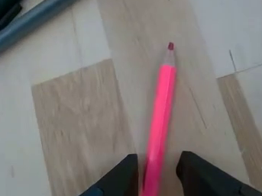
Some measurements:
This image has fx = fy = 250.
### Give the fingertip-relative position of the pink pencil at [156, 136], gripper frame. I need it in centimetres. Write numbers in words.
Zero centimetres to the left, two centimetres up and two centimetres back

